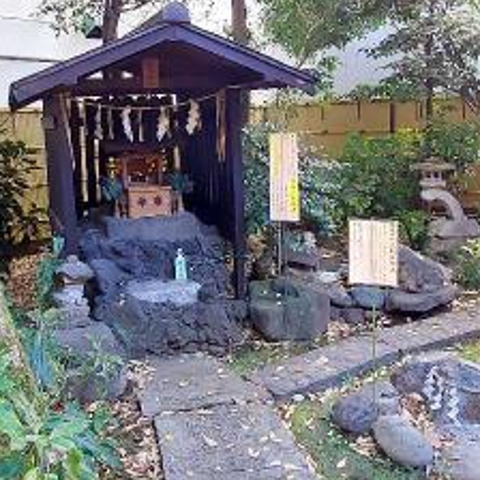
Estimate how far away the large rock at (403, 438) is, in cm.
376.5
